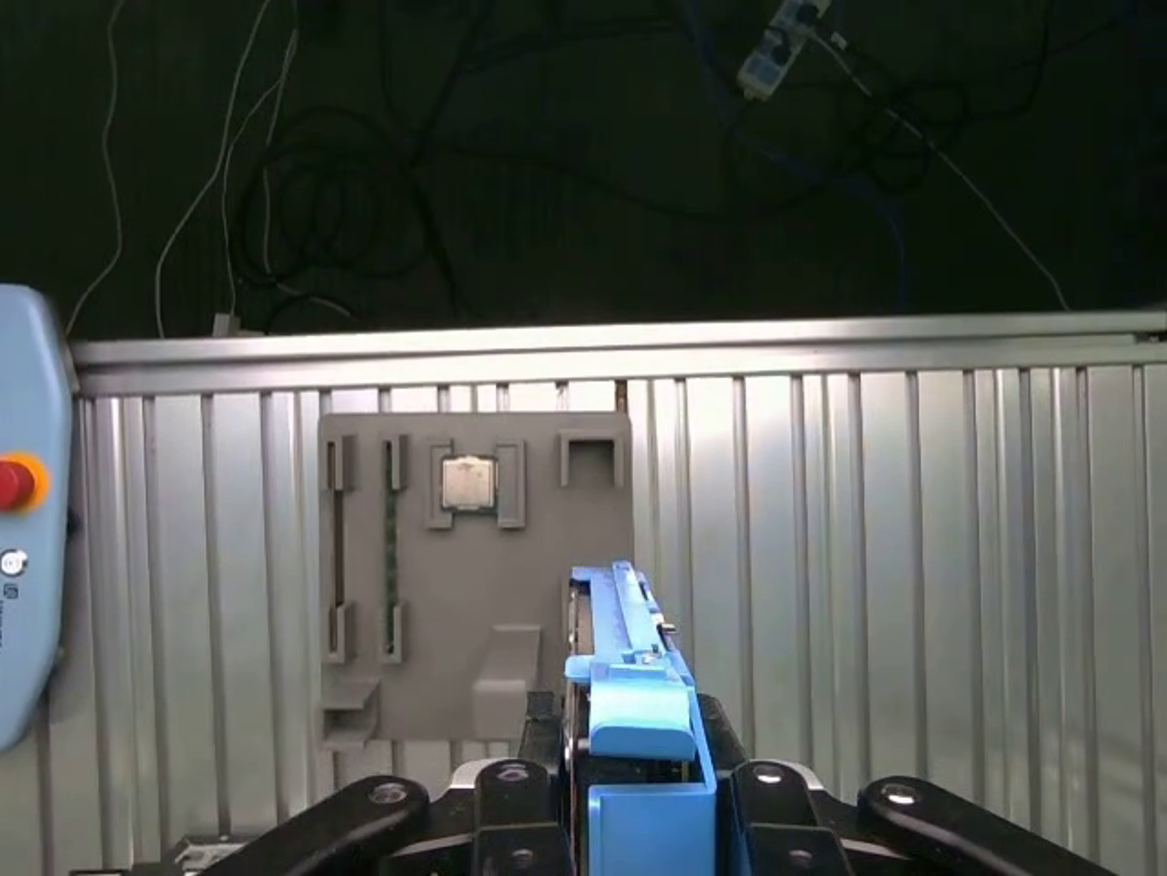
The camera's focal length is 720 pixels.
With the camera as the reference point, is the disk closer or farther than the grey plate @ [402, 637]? closer
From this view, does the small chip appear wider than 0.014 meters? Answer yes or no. yes
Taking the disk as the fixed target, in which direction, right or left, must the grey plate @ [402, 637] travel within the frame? right
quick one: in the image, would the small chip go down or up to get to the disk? down
